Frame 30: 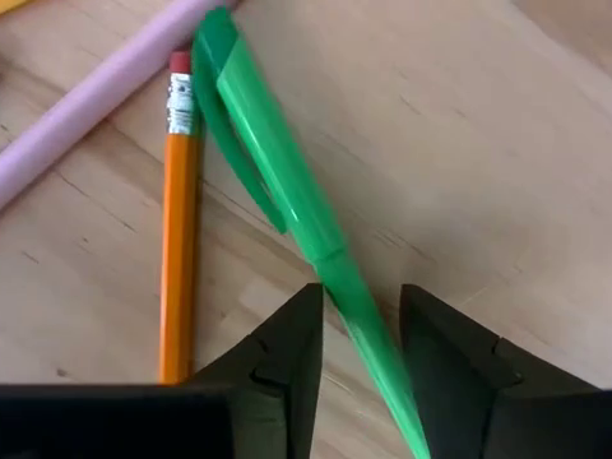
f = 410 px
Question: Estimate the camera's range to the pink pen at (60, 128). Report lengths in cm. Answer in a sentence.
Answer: From where the picture was taken, the pink pen at (60, 128) is about 11.4 cm away.

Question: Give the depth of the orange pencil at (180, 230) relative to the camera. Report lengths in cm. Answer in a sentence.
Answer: In camera coordinates, the orange pencil at (180, 230) has a depth of 11.1 cm.

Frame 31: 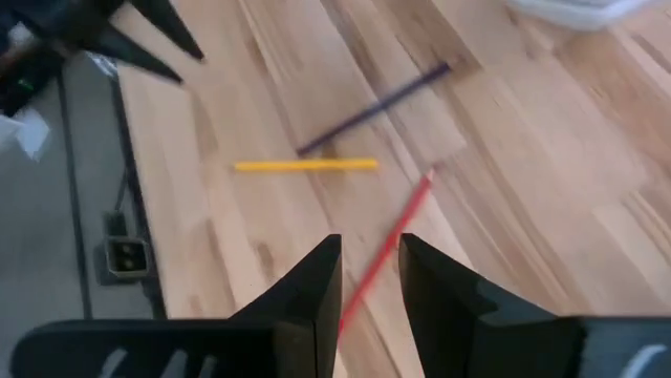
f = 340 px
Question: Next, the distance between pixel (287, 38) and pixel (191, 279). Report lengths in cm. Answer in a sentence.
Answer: Measured point to point, pixel (287, 38) and pixel (191, 279) are 28.7 cm apart.

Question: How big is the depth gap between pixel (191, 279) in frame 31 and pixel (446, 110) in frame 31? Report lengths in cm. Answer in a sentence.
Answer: Compared with pixel (446, 110) in frame 31, pixel (191, 279) in frame 31 is farther from the lens by 8.1 cm.

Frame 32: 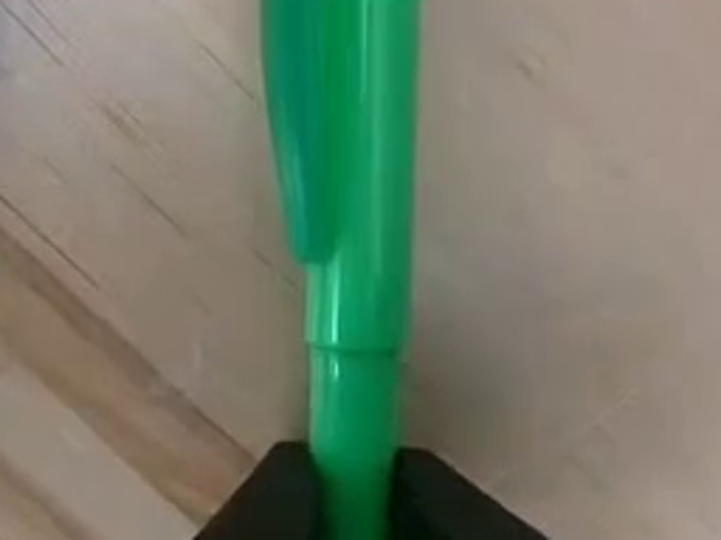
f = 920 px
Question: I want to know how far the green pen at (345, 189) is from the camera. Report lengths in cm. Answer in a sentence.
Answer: Measured from the camera, the green pen at (345, 189) is 8.9 cm away.

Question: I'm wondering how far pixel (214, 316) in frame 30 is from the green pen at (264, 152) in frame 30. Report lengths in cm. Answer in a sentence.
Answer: The segment joining the green pen at (264, 152) in frame 30 and pixel (214, 316) in frame 30 has a length of 5.0 cm.

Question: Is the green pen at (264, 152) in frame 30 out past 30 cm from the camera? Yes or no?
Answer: no

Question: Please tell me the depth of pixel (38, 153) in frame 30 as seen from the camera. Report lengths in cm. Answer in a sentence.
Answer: The distance between the lens and pixel (38, 153) in frame 30 is 11.5 cm.

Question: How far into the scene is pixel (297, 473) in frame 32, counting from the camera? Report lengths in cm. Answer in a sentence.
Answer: Pixel (297, 473) in frame 32 has a depth from the camera of 9.6 cm.

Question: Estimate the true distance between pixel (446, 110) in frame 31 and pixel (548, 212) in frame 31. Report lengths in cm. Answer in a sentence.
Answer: The distance of pixel (446, 110) in frame 31 from pixel (548, 212) in frame 31 is about 11.2 cm.

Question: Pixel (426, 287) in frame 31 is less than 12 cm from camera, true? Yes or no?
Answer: yes

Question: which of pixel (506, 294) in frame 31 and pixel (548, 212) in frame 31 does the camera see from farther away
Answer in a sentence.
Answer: Between pixel (506, 294) in frame 31 and pixel (548, 212) in frame 31, the greater distance from the camera belongs to pixel (548, 212) in frame 31.

